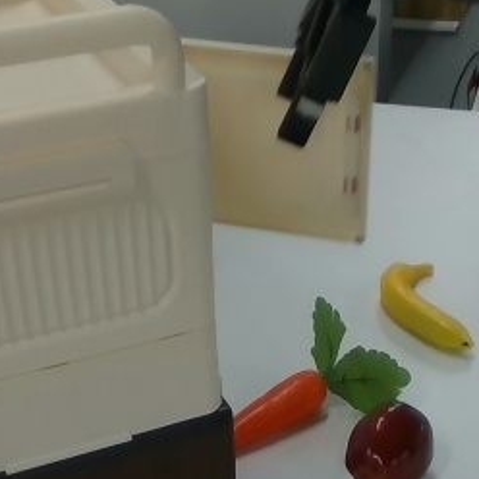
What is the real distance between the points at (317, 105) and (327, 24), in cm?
5.4
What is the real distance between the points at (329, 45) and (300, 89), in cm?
4.6
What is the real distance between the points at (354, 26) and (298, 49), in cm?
12.6
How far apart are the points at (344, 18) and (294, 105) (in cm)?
7.4
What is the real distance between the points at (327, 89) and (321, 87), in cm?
0.4
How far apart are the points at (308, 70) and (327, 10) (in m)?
0.045
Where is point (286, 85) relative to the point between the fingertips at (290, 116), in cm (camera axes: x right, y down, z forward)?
-0.2, -3.1, 3.1
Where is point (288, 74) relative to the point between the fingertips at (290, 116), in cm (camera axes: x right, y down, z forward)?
0.0, -3.9, 2.6
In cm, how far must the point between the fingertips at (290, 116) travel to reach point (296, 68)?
4.9
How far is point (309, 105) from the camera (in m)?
0.815
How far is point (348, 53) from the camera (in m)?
0.773
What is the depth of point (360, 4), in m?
0.789
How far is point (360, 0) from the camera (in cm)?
78.6
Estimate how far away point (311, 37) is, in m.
0.801
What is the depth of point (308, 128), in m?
0.817
